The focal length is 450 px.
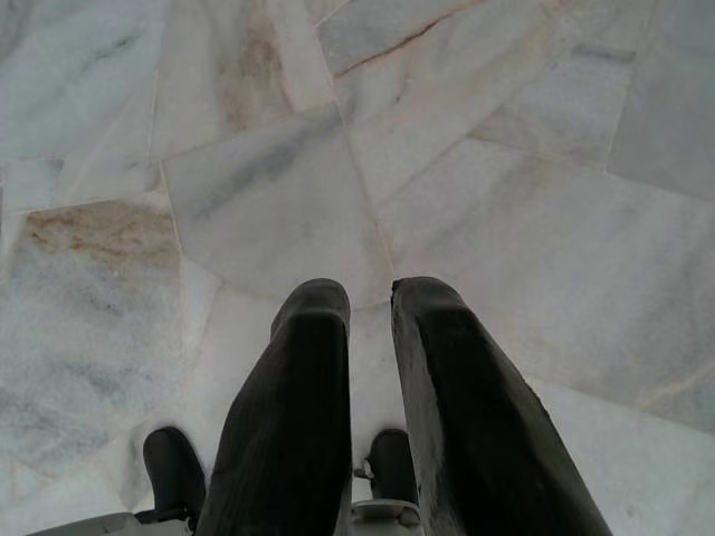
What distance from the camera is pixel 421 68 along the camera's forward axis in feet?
2.364

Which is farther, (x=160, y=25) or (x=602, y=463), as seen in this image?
(x=160, y=25)

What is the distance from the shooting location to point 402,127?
2.317ft

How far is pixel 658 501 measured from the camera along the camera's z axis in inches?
23.90

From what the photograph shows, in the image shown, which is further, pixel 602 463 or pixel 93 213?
pixel 93 213

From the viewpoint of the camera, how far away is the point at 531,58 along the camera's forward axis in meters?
0.713

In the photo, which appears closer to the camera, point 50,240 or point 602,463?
point 602,463

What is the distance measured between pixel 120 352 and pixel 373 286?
39.6 cm

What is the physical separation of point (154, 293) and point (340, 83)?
17.32 inches

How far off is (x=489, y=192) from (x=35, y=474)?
0.793 metres

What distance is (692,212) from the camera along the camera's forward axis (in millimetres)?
663

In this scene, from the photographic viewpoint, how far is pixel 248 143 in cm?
72.3

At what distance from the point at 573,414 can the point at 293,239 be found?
473 mm

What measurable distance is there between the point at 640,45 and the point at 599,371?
0.511 m

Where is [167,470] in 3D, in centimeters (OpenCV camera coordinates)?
(-26.3, 28.6, 62.4)

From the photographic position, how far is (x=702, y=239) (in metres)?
0.657

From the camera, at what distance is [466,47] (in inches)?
28.41

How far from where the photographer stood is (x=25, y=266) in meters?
0.722

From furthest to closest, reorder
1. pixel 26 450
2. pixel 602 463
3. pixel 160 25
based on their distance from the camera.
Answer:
1. pixel 160 25
2. pixel 26 450
3. pixel 602 463

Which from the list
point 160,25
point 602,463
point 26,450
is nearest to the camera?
point 602,463

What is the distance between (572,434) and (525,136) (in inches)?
17.30

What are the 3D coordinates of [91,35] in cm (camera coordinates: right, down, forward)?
(-47.2, -40.5, 79.9)

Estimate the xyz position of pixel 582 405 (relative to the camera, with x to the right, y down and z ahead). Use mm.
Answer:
(314, 199, 630)
